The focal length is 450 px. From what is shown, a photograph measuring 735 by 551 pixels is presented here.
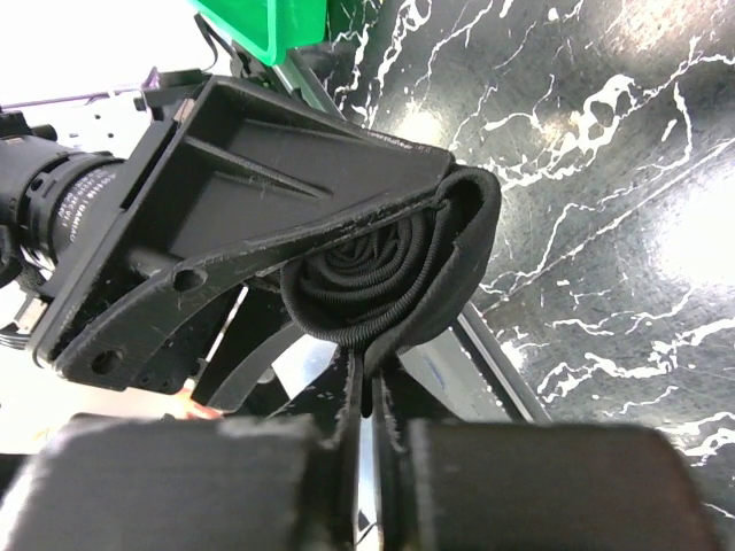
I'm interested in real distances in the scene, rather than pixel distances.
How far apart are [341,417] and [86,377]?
3.28 inches

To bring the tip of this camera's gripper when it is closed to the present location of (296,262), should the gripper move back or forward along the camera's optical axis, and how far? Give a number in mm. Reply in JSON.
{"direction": "back", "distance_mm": 21}

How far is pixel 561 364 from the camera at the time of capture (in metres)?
0.332

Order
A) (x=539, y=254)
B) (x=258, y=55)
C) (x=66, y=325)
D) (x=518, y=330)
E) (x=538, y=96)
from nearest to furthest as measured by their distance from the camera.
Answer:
(x=66, y=325), (x=538, y=96), (x=539, y=254), (x=518, y=330), (x=258, y=55)

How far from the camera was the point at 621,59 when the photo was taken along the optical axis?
0.230 meters

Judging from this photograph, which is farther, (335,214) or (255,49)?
(255,49)

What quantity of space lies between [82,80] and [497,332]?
2.345ft

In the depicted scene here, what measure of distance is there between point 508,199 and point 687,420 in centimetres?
17.8

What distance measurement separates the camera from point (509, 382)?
385 millimetres

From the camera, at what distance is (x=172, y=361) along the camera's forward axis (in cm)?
16.2

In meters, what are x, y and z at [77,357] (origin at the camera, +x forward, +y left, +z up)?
(0.116, 0.077, -0.020)

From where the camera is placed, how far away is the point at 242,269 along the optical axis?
0.125m

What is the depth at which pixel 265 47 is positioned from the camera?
0.403 m

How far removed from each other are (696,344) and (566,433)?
0.902ft

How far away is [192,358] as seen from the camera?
0.173 metres

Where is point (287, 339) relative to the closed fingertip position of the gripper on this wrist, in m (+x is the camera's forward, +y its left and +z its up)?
(0.034, 0.033, -0.005)

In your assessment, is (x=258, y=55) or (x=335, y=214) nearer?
(x=335, y=214)

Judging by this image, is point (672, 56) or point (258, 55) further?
point (258, 55)

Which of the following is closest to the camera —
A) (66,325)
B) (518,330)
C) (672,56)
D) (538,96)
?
(66,325)

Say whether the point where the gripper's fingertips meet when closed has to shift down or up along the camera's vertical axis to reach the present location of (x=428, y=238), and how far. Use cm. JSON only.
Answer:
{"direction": "up", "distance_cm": 3.1}

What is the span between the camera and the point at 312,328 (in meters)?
0.124

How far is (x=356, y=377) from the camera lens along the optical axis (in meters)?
0.104

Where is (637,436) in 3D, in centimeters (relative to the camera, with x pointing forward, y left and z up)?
(3.4, -2.0, -1.2)

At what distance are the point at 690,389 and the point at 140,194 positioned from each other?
30.0 centimetres

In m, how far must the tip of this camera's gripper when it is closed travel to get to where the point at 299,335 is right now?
0.045

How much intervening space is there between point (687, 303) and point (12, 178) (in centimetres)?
33.1

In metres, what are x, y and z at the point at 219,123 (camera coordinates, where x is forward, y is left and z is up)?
(0.138, 0.047, 0.048)
